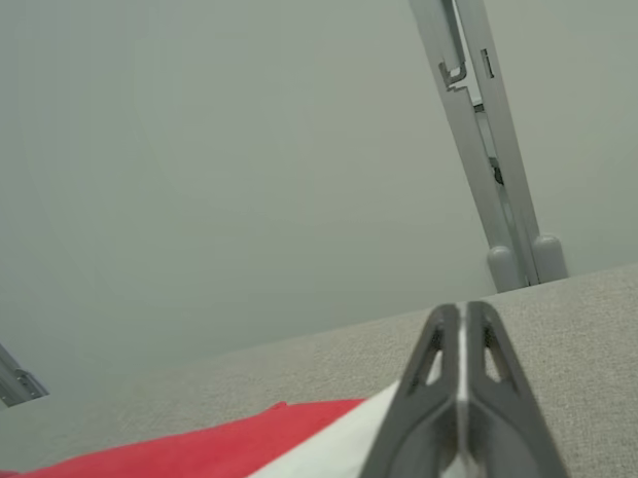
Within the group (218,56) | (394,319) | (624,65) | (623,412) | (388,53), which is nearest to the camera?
(623,412)

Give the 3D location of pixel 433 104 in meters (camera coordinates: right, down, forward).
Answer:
(0.147, -0.175, 0.652)

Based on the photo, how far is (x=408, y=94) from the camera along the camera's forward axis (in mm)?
658

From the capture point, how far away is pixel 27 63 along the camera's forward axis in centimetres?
81.8

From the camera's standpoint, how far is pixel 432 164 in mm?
686

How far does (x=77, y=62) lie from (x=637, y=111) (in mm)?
745

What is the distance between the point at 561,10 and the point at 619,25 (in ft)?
0.230

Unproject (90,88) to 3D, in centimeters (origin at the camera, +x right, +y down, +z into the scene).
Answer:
(-30.8, -20.6, 80.4)

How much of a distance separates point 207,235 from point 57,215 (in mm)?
253

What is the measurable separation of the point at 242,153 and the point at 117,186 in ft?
0.714

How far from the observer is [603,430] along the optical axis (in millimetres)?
205

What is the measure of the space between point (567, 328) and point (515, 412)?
0.253 meters

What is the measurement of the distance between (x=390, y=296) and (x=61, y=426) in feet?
1.522

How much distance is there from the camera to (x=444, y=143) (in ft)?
2.194

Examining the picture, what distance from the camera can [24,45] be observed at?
807 millimetres

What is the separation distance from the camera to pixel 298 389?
1.172 feet

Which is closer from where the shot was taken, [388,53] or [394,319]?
[394,319]

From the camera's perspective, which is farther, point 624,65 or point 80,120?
point 80,120

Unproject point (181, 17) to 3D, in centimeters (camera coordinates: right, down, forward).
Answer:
(-16.8, -27.9, 71.6)

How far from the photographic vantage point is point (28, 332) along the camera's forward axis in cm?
107.6

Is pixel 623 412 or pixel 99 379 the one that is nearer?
pixel 623 412

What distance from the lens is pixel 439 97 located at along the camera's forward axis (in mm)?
645

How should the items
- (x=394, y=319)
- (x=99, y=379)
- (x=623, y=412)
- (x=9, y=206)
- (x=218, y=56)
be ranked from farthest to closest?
(x=99, y=379) > (x=9, y=206) > (x=218, y=56) > (x=394, y=319) > (x=623, y=412)
